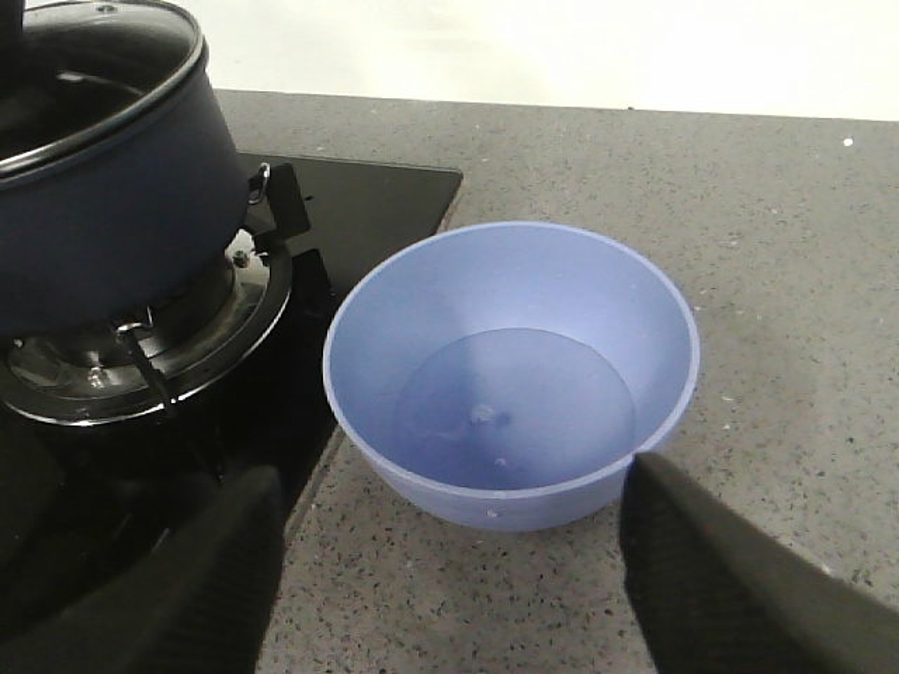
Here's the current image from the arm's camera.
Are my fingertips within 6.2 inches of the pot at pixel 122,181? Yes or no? no
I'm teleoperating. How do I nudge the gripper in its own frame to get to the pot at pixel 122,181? left by 5.2 inches, up by 1.0 inches, forward by 7.4 inches
